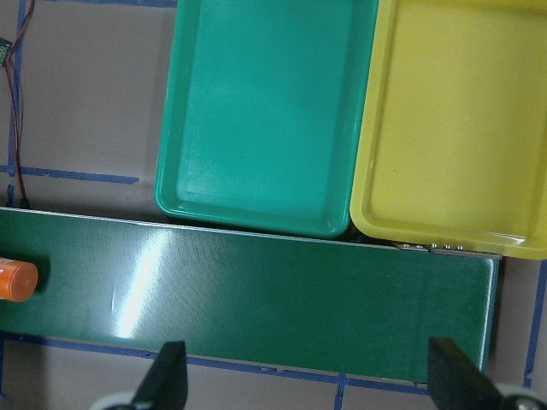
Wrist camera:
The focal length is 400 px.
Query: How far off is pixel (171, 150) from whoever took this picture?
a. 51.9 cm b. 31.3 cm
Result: a.
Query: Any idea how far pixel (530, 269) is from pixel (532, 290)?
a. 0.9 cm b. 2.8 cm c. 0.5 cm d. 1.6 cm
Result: b.
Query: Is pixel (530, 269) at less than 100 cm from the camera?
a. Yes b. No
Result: a.
